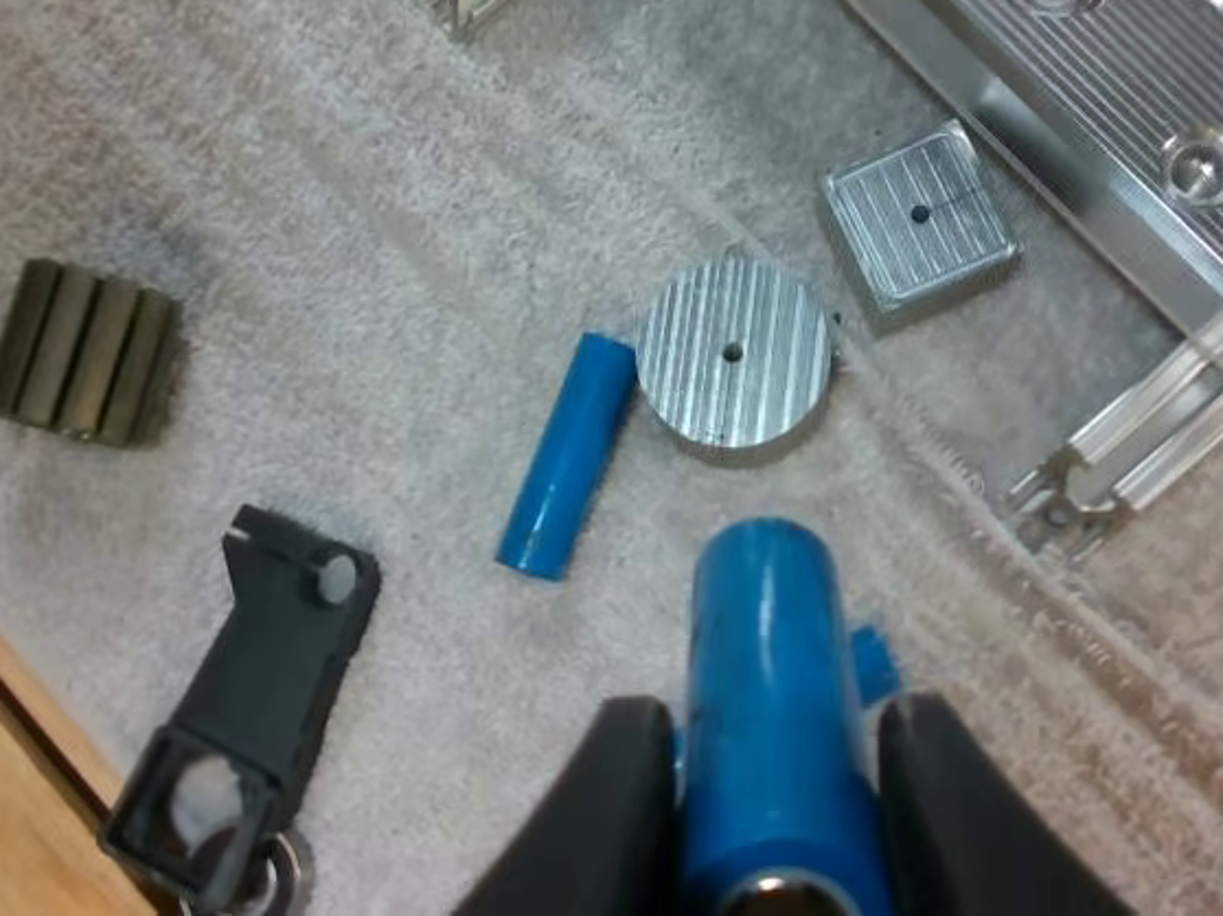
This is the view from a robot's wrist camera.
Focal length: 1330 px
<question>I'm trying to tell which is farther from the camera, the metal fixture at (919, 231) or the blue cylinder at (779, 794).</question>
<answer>metal fixture</answer>
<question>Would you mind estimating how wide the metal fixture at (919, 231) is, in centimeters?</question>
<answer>3.9</answer>
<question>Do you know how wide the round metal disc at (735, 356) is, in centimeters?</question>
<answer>4.8</answer>
